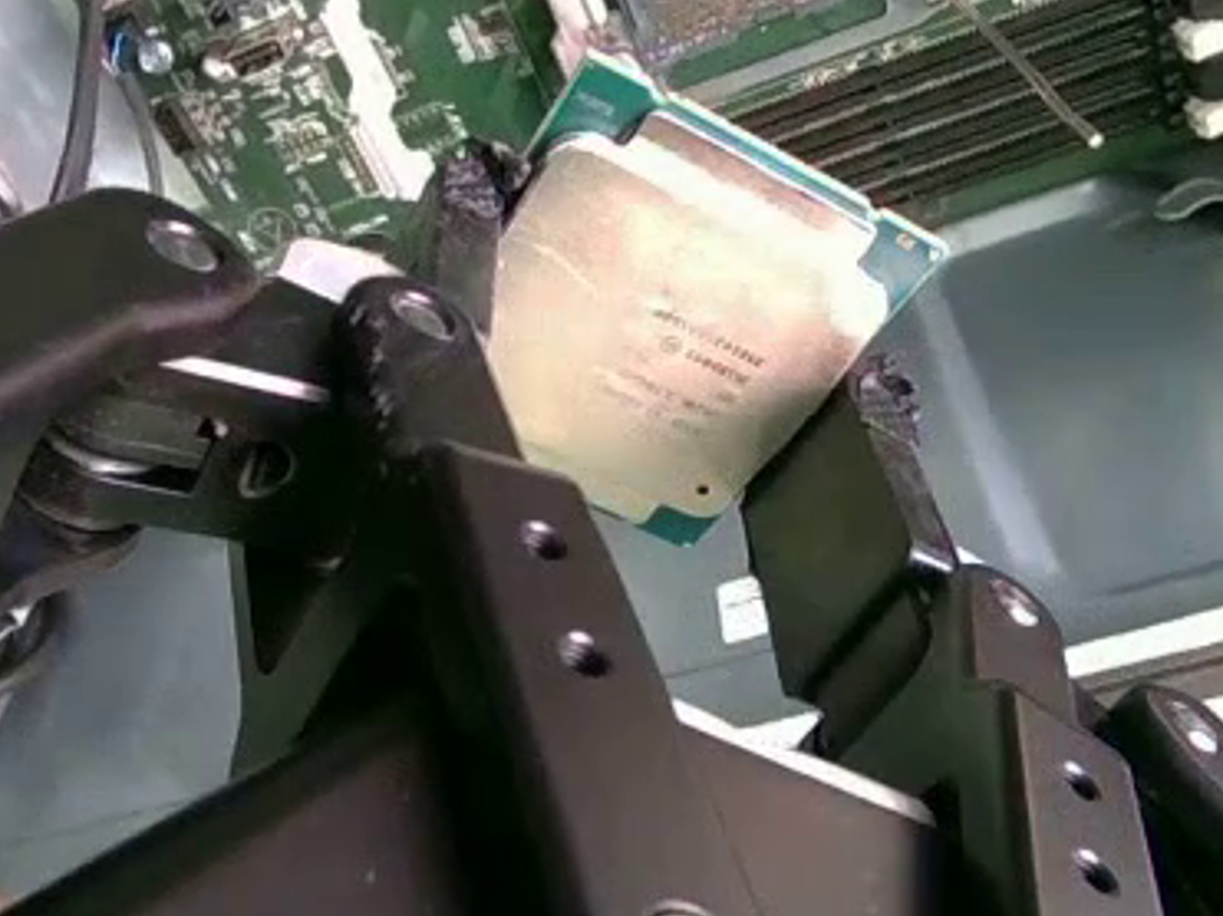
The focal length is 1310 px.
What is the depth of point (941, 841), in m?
0.091
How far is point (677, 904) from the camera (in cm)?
6.5
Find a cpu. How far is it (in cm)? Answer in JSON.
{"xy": [684, 331], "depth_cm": 14.6}
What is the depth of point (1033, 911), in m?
0.079
